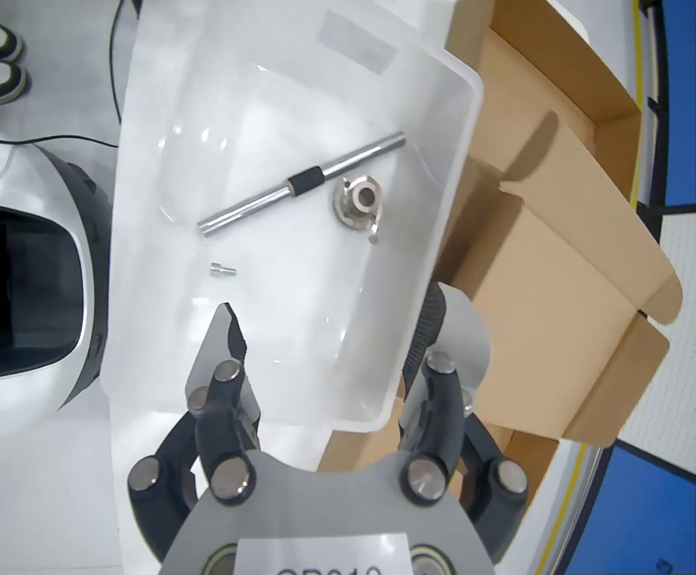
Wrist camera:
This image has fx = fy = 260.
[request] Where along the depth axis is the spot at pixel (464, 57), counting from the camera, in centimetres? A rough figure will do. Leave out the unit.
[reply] 25
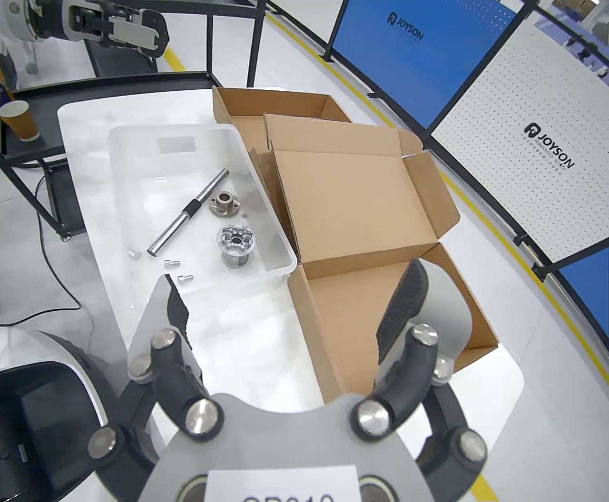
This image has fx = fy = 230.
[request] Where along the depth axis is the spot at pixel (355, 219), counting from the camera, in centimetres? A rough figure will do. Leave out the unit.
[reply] 39
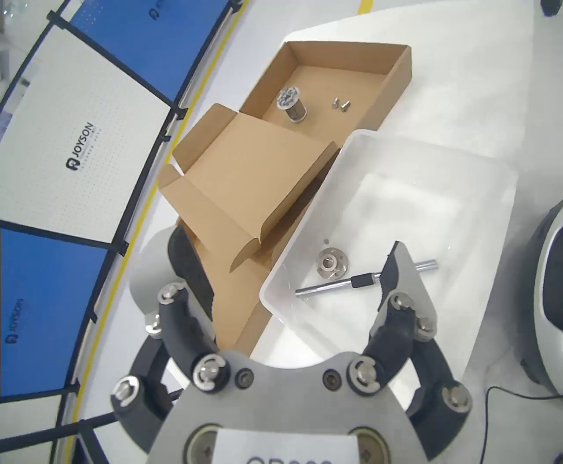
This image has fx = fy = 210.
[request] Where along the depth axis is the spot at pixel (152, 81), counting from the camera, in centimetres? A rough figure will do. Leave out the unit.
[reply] 163
